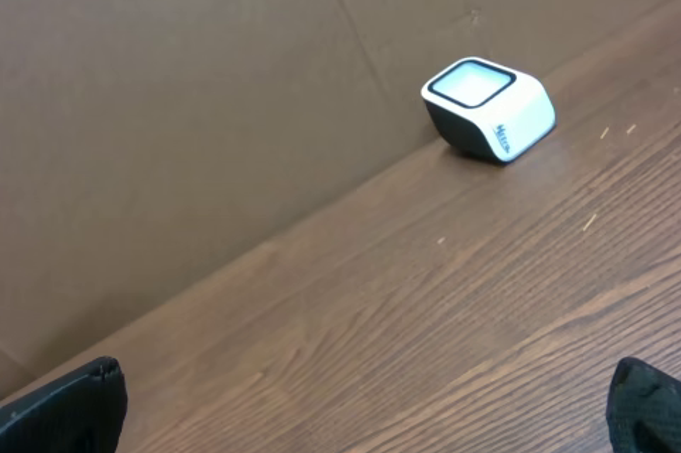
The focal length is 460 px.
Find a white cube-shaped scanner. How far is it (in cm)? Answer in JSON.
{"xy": [490, 108], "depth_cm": 47.5}
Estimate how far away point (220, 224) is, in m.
0.638
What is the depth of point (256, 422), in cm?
35.9
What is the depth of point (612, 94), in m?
0.503
